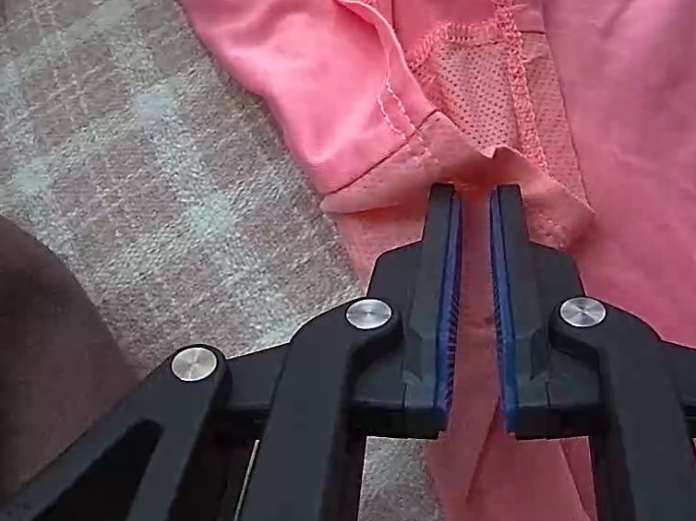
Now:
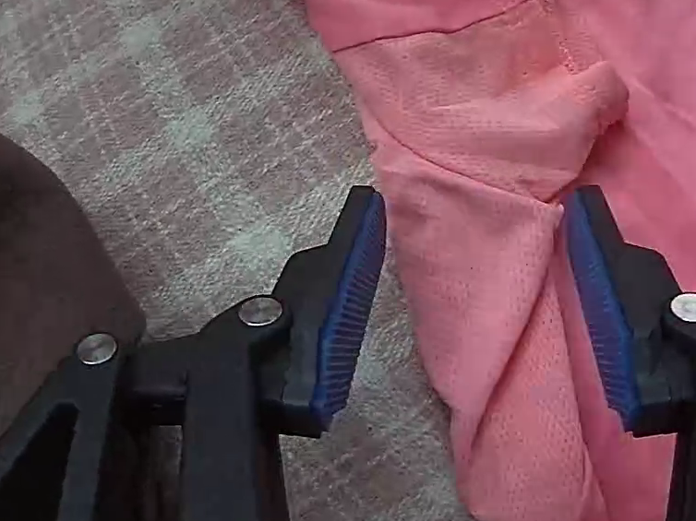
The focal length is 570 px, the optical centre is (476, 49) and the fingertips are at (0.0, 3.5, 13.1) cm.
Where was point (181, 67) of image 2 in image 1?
[200, 145]
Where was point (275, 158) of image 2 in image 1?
[305, 253]
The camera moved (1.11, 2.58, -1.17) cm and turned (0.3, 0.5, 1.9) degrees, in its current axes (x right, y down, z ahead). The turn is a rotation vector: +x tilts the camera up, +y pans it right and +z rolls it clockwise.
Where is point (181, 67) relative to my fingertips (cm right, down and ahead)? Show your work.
Match in image 1: (200, 145)
Lens distortion: too large to triangulate
Estimated depth: about 16.0 cm
Right of the camera: about -9.2 cm
Down from the camera: about 0.6 cm
From the fingertips = (right, down, depth) - fingertips = (-9.2, 0.6, 16.0) - (0.0, 3.5, 13.1) = (-9.2, -2.9, 2.9) cm
Is that point where the fingertips would close? no
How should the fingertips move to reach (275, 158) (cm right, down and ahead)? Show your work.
Match in image 1: (305, 253)
Lens distortion: too large to triangulate
Estimated depth: about 15.1 cm
Right of the camera: about -5.6 cm
Down from the camera: about 3.1 cm
From the fingertips = (right, down, depth) - fingertips = (-5.6, 3.1, 15.1) - (0.0, 3.5, 13.1) = (-5.6, -0.4, 2.0) cm
Is that point where the fingertips would close? no
